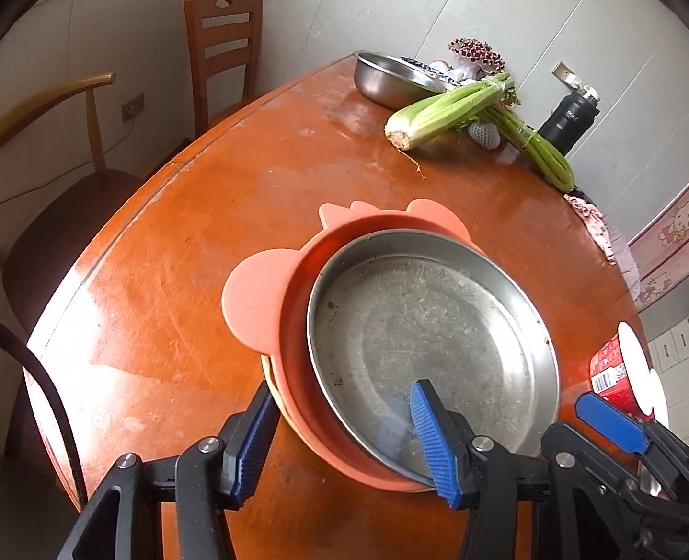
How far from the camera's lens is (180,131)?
3.437ft

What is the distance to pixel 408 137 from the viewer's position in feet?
0.964

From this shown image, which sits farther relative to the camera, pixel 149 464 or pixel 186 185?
pixel 186 185

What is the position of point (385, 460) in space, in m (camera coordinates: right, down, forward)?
(0.015, 0.064, 0.091)

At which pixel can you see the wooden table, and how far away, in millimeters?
[169, 263], 149 millimeters

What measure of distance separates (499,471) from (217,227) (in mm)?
188

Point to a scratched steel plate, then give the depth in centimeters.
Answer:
(428,331), 14.4 centimeters

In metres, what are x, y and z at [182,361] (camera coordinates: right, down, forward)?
(-0.078, 0.037, 0.122)

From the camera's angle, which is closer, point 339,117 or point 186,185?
point 186,185

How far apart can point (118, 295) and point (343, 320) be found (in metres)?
0.125

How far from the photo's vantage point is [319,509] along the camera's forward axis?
10.2cm

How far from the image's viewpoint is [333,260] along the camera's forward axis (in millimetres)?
130

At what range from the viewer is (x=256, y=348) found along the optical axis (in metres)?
0.100

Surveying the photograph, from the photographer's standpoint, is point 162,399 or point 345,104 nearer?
point 162,399

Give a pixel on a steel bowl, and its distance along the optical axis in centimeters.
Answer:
(390,79), 35.1 centimeters

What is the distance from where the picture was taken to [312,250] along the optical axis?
12.8cm

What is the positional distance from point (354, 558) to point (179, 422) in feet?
0.341

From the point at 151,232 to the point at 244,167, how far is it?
9.5 centimetres

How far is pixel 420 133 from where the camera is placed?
0.293m

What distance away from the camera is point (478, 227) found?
0.278 meters
